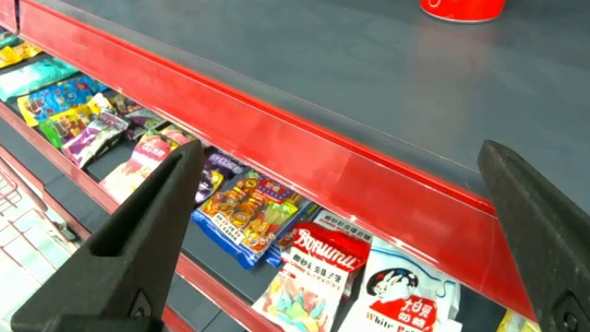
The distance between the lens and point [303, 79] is 22.2 centimetres.
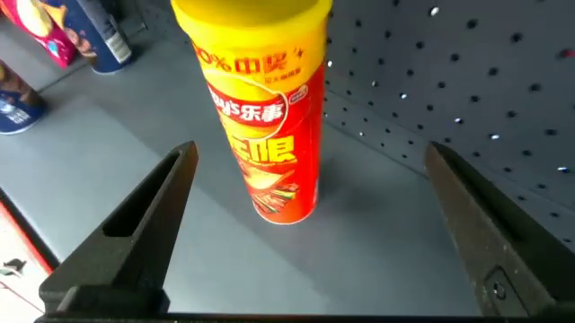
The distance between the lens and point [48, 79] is 41.9 centimetres.
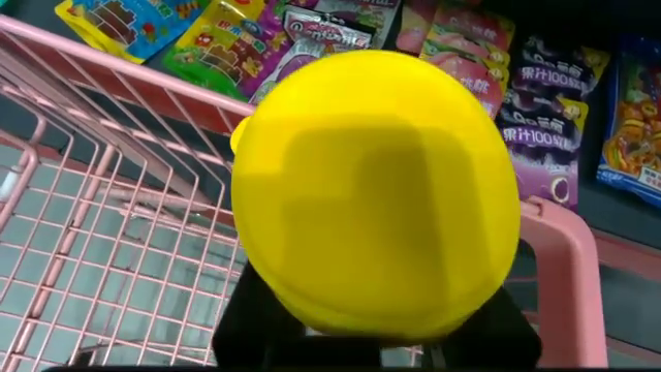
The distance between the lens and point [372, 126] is 6.8 centimetres.
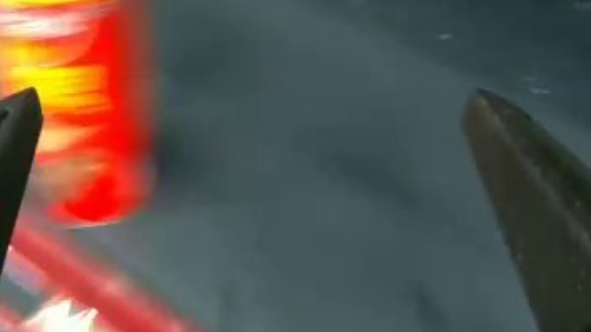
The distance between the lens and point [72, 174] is 27.3 centimetres.
